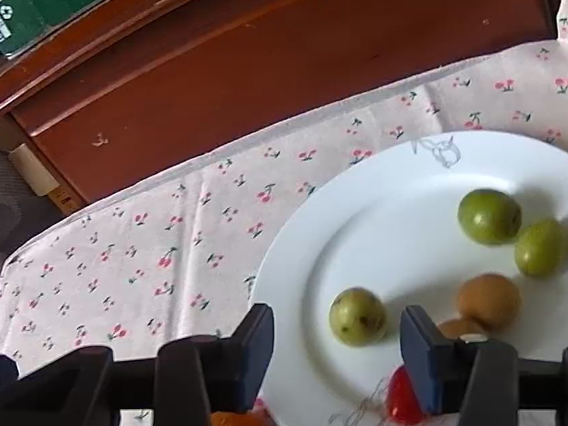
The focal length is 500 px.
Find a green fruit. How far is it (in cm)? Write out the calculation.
Location: (487, 214)
Edge pixels: (480, 243), (497, 191)
Span in the image = sqrt((497 - 480)^2 + (243 - 191)^2) = 55 px
True span ≈ 2.7 cm
Distance from the camera = focal length * true span / span in the image = 500 * 2.7 / 55 = 24.5 cm
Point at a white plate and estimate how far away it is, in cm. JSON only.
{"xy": [382, 229], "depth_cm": 28.8}
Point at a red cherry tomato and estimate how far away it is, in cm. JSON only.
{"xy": [401, 404], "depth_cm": 19.6}
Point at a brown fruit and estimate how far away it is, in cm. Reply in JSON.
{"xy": [491, 299], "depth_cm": 20.6}
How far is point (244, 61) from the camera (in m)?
0.350
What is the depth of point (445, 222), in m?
0.273
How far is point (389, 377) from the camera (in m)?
0.224
